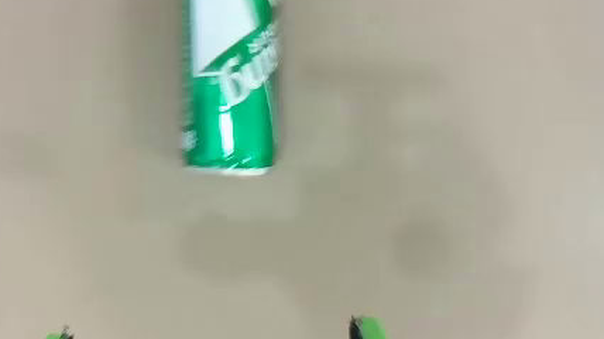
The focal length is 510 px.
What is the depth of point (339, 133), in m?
0.295
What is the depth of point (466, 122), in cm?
28.8
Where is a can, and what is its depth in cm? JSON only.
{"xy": [230, 43], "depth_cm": 24.1}
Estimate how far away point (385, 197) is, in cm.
29.9
